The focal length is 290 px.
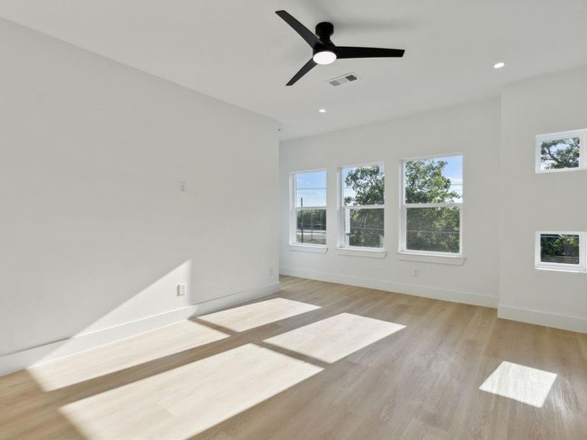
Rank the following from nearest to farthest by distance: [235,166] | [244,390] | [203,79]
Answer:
[244,390], [203,79], [235,166]

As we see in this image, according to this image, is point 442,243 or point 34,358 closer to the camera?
point 34,358

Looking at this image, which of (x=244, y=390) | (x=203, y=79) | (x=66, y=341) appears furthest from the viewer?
(x=203, y=79)

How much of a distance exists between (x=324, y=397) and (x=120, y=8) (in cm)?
324

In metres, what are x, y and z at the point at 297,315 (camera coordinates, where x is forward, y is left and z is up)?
(3.75, -0.05, -1.22)

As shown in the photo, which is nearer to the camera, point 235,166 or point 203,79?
point 203,79

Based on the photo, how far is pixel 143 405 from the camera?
6.62ft

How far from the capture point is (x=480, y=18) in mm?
2338

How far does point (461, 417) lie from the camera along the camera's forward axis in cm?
184

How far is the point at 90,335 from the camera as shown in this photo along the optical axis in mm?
2839

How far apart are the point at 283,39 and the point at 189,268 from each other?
8.98ft

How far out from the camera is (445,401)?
2009 millimetres

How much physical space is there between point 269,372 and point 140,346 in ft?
4.58

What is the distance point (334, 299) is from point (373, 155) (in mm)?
2527

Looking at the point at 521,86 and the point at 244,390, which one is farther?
the point at 521,86

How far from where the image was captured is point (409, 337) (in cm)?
307

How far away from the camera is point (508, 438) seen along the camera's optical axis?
65.4 inches

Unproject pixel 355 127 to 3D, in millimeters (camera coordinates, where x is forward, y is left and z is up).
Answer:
(5312, -1123, 1664)

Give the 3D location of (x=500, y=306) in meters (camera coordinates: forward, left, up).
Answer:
(3.62, -2.56, -1.08)

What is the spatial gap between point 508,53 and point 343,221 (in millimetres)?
3461

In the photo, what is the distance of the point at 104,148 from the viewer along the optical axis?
2.97 m

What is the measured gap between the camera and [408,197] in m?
4.85

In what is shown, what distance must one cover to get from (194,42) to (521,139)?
376 centimetres
